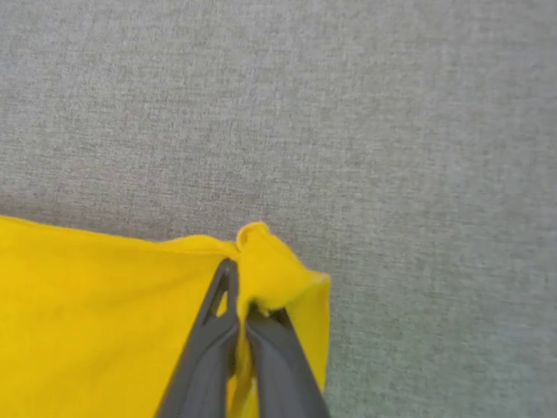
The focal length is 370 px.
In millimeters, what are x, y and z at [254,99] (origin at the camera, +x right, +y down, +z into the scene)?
(-10, -43, 144)

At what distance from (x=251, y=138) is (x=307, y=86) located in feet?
0.096

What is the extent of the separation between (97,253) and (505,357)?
0.471 feet

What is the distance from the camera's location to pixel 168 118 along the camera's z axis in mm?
146

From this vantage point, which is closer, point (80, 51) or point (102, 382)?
point (102, 382)

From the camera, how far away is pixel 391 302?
127 millimetres

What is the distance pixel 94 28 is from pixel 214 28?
0.056 m

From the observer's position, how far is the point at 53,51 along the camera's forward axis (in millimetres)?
159

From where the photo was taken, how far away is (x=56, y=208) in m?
0.143

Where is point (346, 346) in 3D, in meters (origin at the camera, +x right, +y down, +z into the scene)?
(0.023, 0.046, 0.125)

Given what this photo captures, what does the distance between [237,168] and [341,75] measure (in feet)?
0.174

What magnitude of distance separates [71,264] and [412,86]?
0.143 metres

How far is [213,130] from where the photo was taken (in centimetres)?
14.3

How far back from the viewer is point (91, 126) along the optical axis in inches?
5.84

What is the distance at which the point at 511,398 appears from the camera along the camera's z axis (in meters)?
0.119

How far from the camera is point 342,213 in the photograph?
133mm

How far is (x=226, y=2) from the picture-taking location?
6.12 inches

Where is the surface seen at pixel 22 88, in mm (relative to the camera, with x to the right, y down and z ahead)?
(-115, -55, 156)
